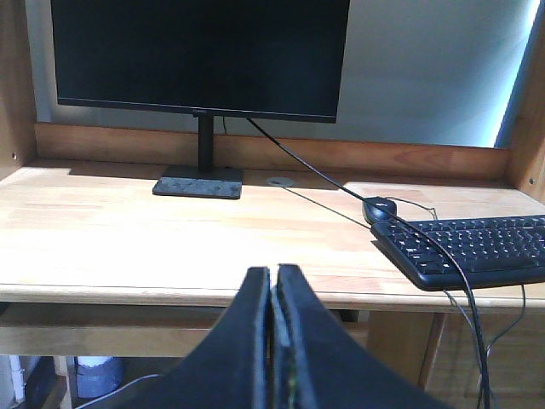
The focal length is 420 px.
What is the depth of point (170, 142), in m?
1.034
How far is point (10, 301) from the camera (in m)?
0.538
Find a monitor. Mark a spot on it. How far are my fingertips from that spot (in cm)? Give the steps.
Where the fingertips would meet: pixel (273, 295), depth: about 12.0 cm
Monitor: pixel (200, 55), depth: about 80.3 cm
Ahead = object depth - fingertip depth = 80.3 - 12.0 = 68.3 cm
Right of the fingertips: about -13.8 cm
Down from the fingertips: about -28.5 cm
Total distance = sqrt(ahead^2 + right^2 + down^2) = sqrt(68.3^2 + (-13.8)^2 + (-28.5)^2) = 75.3 cm
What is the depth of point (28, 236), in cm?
64.9
